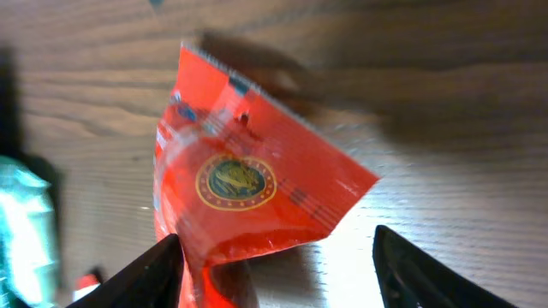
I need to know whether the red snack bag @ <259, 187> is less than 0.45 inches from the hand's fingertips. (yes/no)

No

